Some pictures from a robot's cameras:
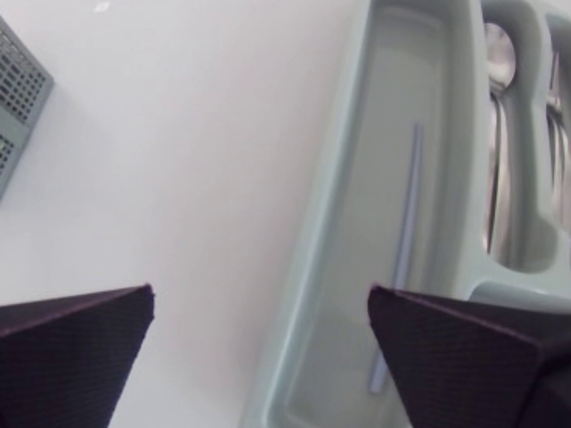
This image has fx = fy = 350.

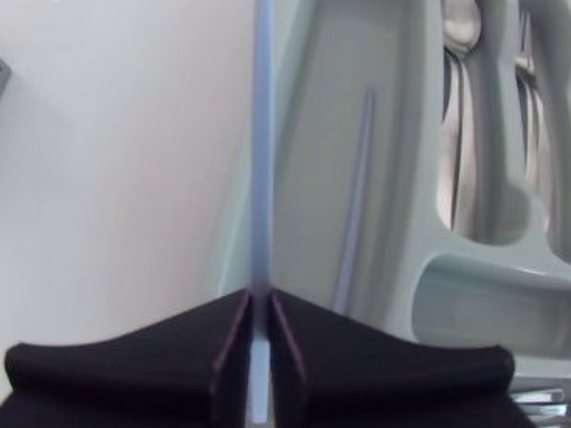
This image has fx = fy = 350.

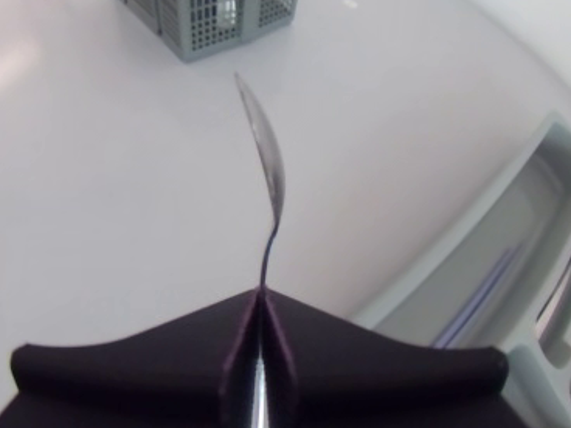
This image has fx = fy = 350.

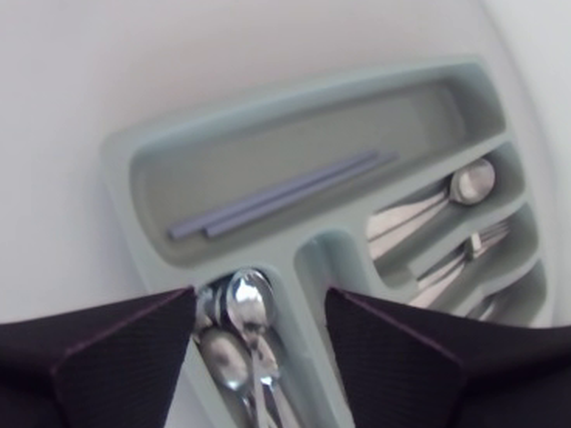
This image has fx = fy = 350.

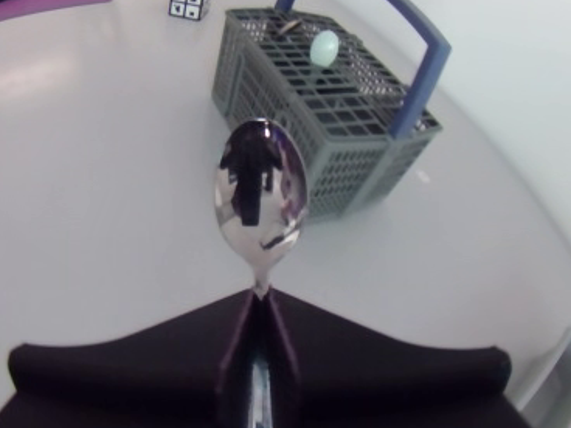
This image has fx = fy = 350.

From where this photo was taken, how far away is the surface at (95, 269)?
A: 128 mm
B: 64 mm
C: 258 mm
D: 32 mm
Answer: C
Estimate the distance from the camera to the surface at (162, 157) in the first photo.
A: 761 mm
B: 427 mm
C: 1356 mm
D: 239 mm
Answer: D
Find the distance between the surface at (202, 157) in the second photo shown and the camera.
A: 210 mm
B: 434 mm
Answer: A
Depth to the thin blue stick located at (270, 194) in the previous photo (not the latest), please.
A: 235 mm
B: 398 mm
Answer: A
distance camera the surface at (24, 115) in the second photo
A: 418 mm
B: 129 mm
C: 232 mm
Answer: C
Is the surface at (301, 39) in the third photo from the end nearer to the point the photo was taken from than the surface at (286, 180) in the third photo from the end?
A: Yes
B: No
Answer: B
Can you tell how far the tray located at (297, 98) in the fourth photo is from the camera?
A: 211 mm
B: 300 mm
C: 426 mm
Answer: A
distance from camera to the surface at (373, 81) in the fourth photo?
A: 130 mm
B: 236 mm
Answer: B
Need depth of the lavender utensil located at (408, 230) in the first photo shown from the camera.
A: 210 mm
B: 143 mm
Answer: A
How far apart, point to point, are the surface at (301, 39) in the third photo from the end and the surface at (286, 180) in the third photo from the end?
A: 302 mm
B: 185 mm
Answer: B
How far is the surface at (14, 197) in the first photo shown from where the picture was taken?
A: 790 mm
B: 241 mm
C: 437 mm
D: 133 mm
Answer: B
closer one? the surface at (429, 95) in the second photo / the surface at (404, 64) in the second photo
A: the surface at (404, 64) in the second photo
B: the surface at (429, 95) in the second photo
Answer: B
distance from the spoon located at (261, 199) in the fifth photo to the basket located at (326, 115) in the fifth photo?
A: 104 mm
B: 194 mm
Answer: B
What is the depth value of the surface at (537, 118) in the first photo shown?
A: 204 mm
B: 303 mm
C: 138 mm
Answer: A
